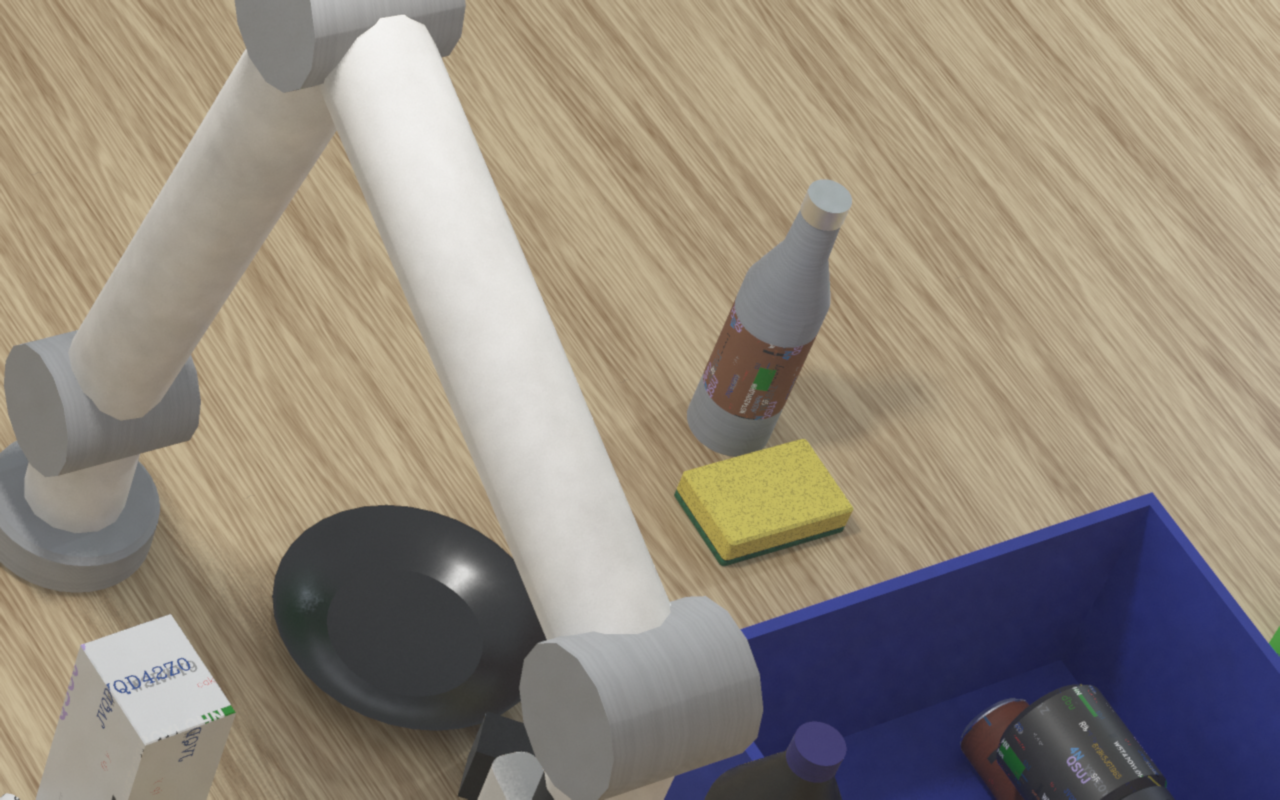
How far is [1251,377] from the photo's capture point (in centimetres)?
303.7

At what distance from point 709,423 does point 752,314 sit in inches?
4.31

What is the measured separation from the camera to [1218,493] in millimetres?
2948

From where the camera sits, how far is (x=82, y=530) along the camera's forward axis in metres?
2.59

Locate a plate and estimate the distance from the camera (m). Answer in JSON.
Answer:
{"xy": [406, 616], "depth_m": 2.663}

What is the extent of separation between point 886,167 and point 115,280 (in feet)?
2.71

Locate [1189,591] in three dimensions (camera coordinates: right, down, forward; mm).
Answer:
(354, 123, 2666)

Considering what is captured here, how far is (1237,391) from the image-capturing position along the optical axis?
302.3 cm

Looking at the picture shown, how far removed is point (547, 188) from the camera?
9.722 feet

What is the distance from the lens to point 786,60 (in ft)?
10.25

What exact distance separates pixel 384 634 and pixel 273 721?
0.10 metres

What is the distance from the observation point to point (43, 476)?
2.57m

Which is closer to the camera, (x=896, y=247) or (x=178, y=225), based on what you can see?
(x=178, y=225)

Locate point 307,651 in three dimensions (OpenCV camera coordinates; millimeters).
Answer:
(-209, 158, 2608)

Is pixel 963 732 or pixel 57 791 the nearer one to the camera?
pixel 57 791

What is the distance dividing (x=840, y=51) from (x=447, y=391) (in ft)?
3.58

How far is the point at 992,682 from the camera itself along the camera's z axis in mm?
2763

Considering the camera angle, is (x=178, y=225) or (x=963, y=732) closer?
(x=178, y=225)
